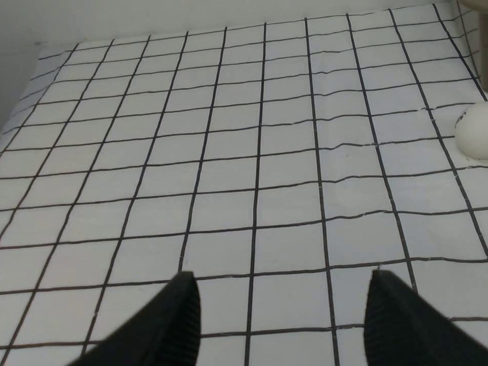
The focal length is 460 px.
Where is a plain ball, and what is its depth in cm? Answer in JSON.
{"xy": [486, 126], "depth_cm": 31.3}
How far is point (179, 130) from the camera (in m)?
0.41
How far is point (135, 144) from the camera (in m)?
0.40
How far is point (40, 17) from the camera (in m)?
0.55
